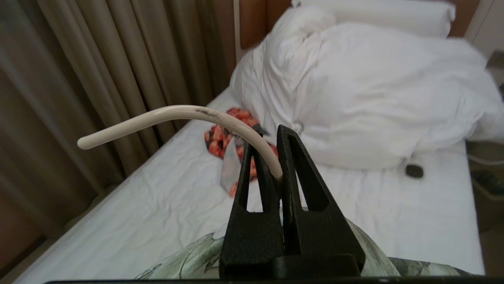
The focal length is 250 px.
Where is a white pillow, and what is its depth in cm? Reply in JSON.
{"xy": [386, 92], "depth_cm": 88.6}
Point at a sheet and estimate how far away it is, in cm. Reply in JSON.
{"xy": [168, 205], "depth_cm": 91.5}
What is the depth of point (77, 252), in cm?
78.8
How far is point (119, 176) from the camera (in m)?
1.818
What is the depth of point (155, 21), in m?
1.677
